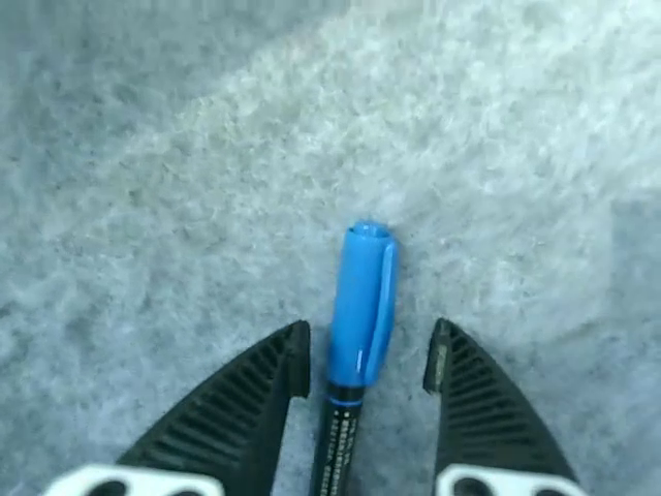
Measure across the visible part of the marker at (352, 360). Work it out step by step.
True size ≈ 1.4 cm
Edge pixels: (328, 357), (381, 364)
Size in pixels = sqrt((381 - 328)^2 + (364 - 357)^2) = 53 px
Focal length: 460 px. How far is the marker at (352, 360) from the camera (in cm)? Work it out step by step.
Depth = focal length * true size / size in pixels = 460 * 1.4 / 53 = 12.2 cm
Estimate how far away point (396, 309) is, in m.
0.121
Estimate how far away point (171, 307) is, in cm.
13.0
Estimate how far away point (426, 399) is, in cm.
12.5
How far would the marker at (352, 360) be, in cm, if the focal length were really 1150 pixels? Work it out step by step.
Depth = focal length * true size / size in pixels = 1150 * 1.4 / 53 = 30.4 cm
